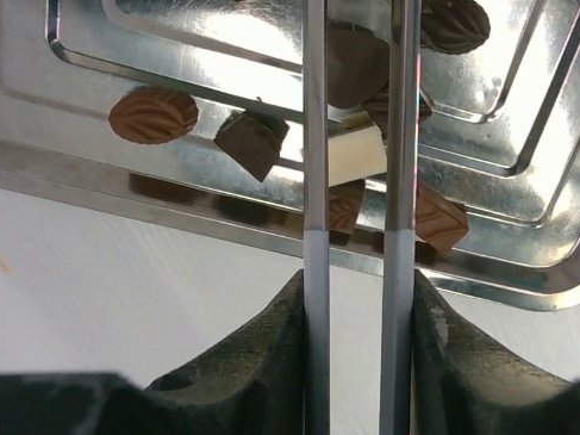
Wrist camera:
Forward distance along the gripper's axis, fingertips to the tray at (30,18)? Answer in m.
0.120

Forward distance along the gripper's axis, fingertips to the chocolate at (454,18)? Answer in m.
0.110

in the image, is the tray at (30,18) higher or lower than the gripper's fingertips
higher

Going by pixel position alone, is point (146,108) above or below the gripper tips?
above

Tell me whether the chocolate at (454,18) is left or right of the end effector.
right

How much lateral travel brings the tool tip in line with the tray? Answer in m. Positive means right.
-0.139

